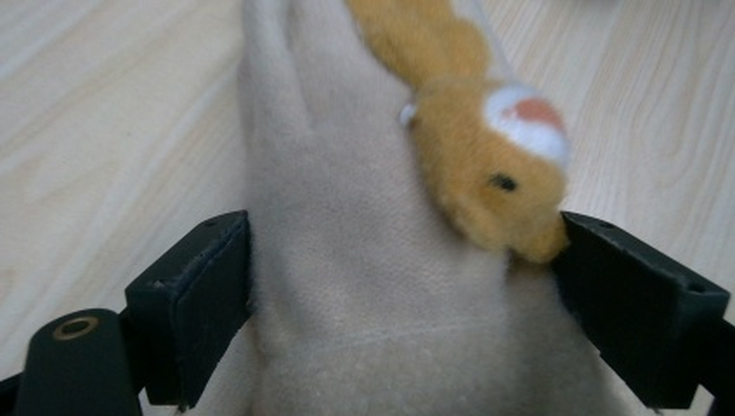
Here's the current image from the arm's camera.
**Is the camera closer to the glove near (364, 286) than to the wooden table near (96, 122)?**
Yes.

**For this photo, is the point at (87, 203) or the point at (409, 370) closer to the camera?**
The point at (409, 370).

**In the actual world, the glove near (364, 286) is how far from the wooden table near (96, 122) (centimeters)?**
11.7 centimeters.

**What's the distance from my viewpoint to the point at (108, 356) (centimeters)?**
5.3 centimeters.

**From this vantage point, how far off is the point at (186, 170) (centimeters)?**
12.5 centimeters.

